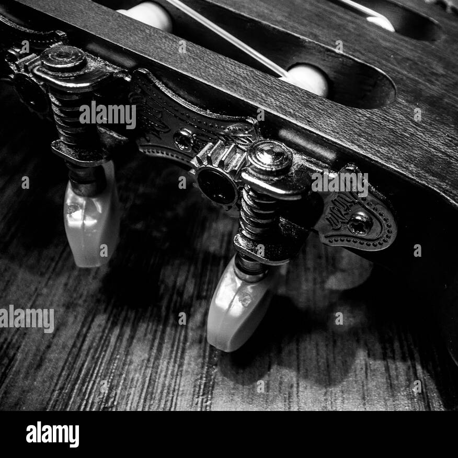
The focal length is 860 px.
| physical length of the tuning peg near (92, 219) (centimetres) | 1.9 |
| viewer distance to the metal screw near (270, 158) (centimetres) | 12.9 |
